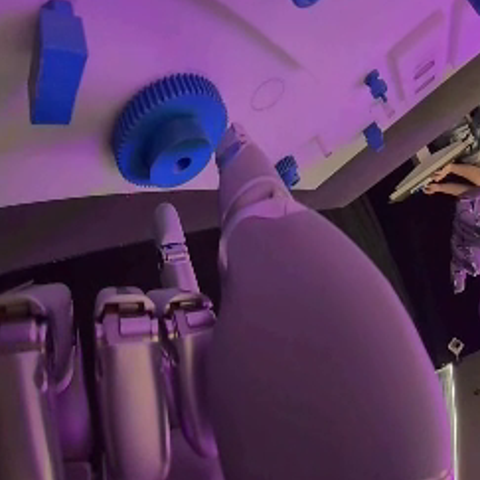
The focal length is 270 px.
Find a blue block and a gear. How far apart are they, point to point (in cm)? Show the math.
Blue block: pixel (56, 58), depth ≈ 4.9 cm
Gear: pixel (174, 131), depth ≈ 10.6 cm
Difference across the image ≈ 1.8 cm
Depth difference = 10.6 - 4.9 = 5.7 cm
Total distance = sqrt(difference across the image^2 + depth difference^2) = sqrt(1.8^2 + 5.7^2) = 6.0 cm
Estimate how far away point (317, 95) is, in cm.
16.9
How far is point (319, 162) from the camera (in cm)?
29.1
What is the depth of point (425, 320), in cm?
234.6
